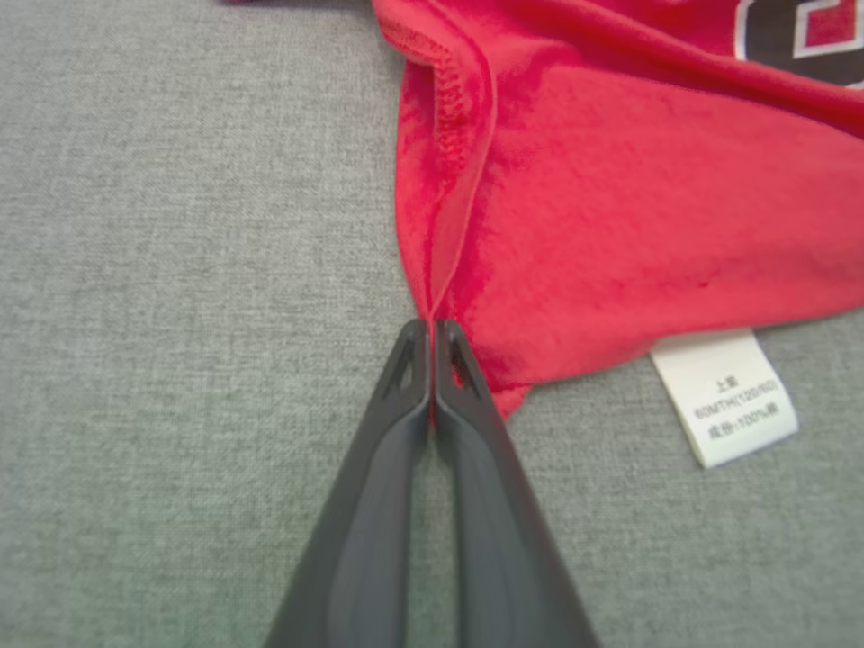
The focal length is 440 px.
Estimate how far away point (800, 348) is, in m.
0.11
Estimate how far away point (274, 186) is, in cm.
12.0
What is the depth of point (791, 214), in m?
0.12
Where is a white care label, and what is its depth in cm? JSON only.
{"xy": [724, 396], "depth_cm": 10.1}
